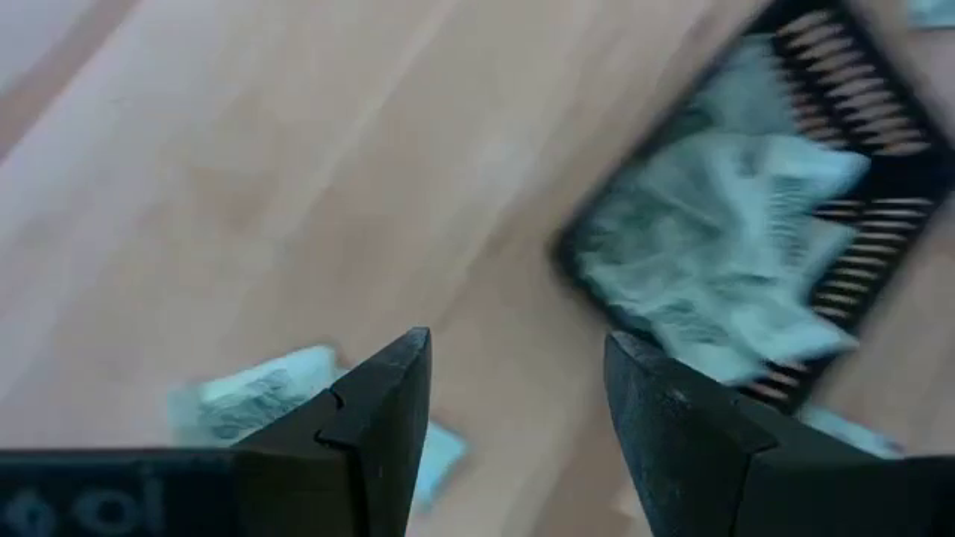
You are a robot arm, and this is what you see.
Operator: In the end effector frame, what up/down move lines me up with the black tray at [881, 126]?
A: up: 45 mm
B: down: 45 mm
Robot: A
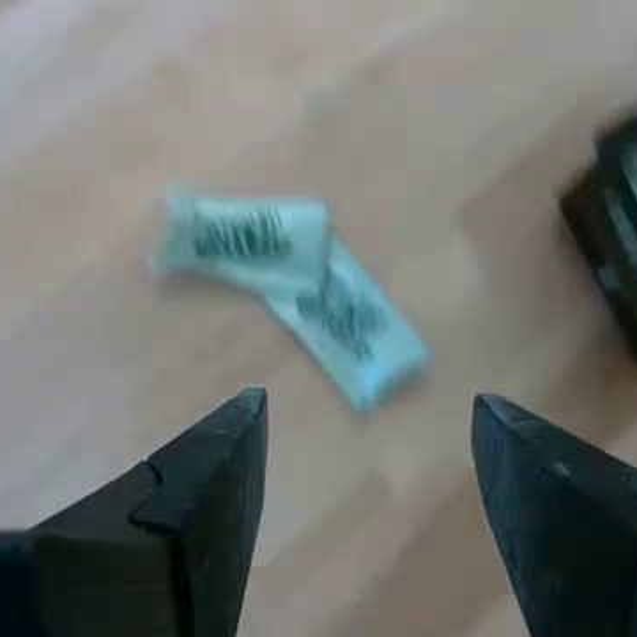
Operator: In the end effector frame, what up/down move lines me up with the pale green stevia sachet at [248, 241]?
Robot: Up: 13 mm
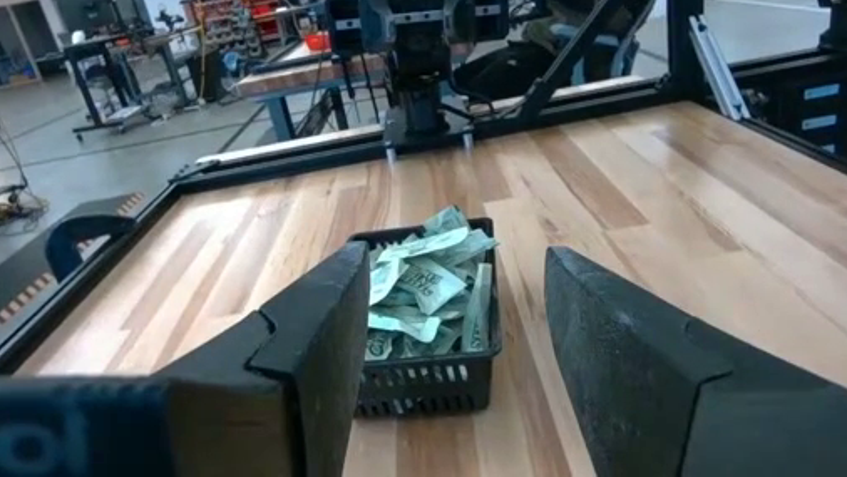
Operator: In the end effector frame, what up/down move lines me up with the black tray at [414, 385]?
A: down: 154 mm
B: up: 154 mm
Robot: A
